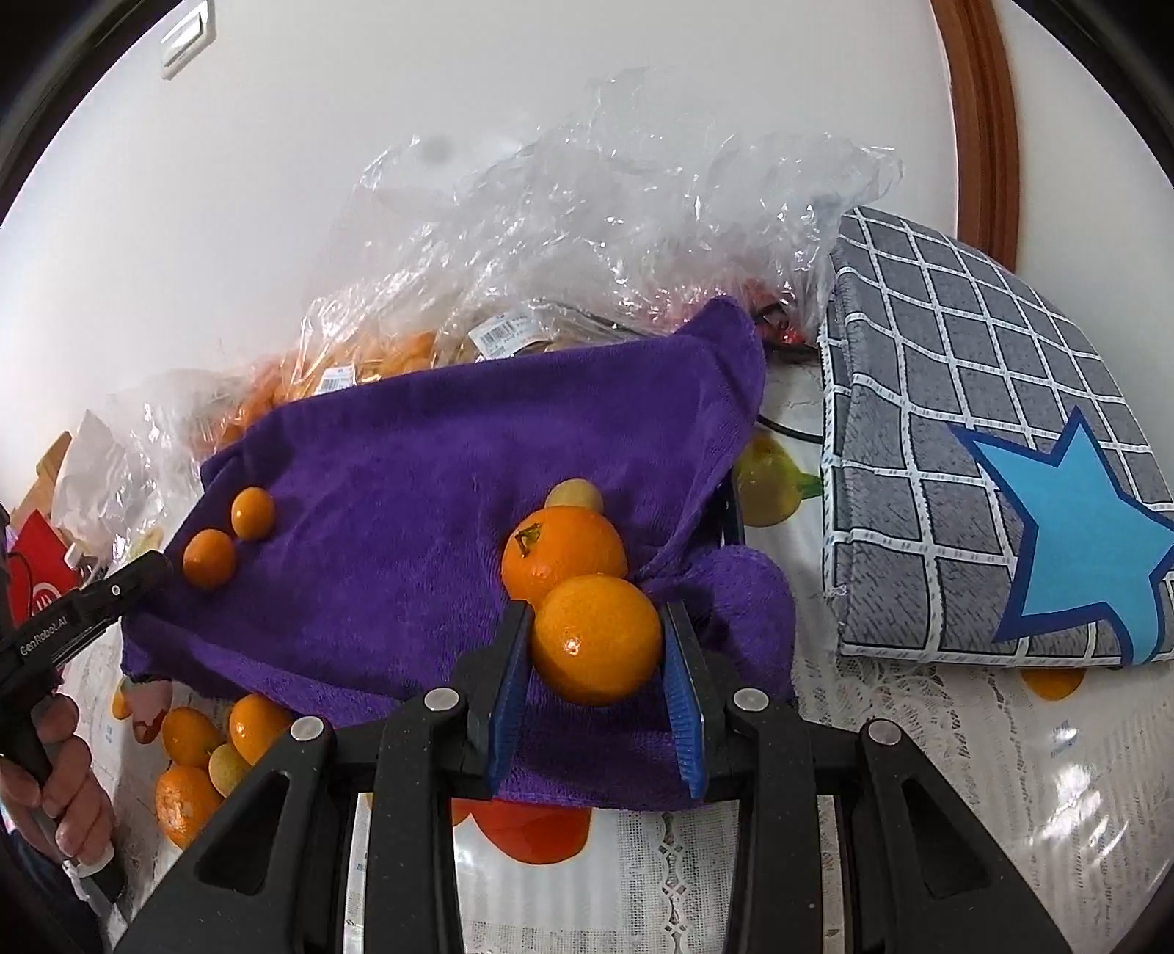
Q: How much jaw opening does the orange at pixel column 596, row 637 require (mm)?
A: Around 32 mm, I'd say.
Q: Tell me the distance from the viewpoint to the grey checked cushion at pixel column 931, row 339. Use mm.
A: Approximately 189 mm.
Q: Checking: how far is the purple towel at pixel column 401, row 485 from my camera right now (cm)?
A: Roughly 23.7 cm.
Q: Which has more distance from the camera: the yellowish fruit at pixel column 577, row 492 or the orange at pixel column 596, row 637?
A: Looks like the yellowish fruit.
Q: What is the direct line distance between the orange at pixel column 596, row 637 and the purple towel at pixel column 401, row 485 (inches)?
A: Looks like 7.1 in.
